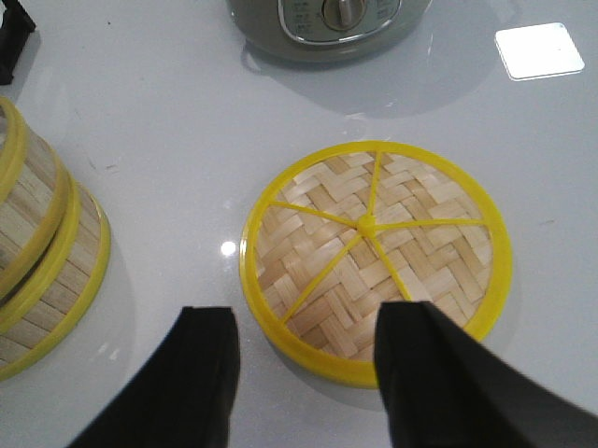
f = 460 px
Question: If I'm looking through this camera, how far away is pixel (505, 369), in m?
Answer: 0.077 metres

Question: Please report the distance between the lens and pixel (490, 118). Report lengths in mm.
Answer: 462 millimetres

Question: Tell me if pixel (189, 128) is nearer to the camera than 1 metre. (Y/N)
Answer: Y

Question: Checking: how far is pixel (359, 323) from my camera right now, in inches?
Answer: 13.4 inches

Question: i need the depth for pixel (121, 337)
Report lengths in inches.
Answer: 15.4 inches

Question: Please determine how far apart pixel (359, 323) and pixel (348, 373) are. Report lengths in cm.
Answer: 3.6 centimetres

